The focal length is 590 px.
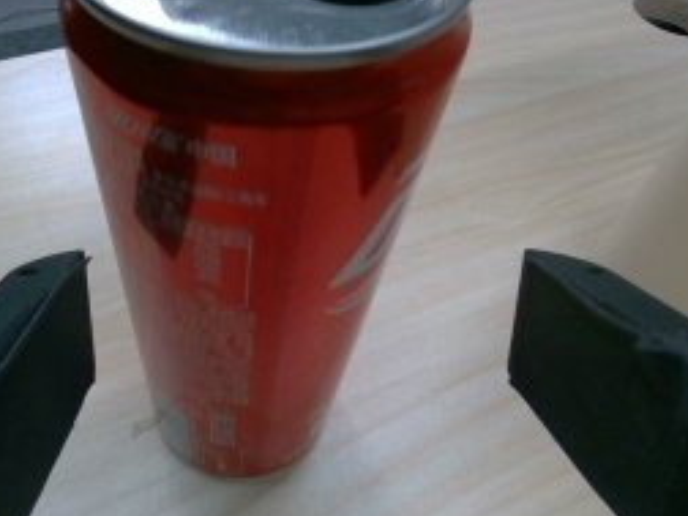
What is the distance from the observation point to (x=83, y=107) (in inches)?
3.14

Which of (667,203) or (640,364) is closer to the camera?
(640,364)

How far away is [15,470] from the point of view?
0.068 meters

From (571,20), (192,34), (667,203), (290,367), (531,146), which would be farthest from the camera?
(571,20)

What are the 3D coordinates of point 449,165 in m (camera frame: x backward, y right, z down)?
(-0.270, 0.045, -0.041)

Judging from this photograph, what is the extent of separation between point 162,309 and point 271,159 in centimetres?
4.6

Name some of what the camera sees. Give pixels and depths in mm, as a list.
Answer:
- red can (268, 192): 75 mm

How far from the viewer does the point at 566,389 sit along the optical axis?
0.091 m

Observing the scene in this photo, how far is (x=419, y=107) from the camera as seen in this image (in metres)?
0.077

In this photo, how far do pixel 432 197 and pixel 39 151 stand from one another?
168 millimetres

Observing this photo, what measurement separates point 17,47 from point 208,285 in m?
1.427

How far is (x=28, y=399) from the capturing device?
7.1cm

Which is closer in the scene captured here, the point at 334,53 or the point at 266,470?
the point at 334,53

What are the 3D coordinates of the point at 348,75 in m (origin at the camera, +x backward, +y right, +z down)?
(-0.067, 0.000, -0.020)

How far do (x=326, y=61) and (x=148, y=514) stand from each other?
0.487 ft

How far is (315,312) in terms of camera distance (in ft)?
0.334

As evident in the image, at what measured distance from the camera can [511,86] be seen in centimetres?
31.2

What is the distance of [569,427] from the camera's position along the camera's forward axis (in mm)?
91
